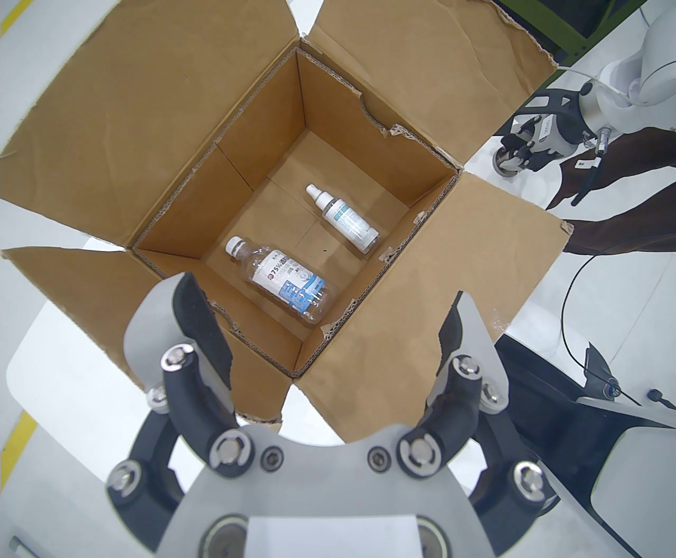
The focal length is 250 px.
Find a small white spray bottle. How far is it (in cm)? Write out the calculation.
Pixel: (341, 216)
Opposite edges: (307, 186), (373, 245)
Size in the image = sqrt((373 - 307)^2 + (245 - 186)^2) = 89 px
Physical size ≈ 14.1 cm
Distance from the camera = focal length * physical size / size in the image = 250 * 14.1 / 89 = 39.6 cm
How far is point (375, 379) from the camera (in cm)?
24.1
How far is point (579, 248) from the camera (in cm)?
79.5
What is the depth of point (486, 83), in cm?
23.1
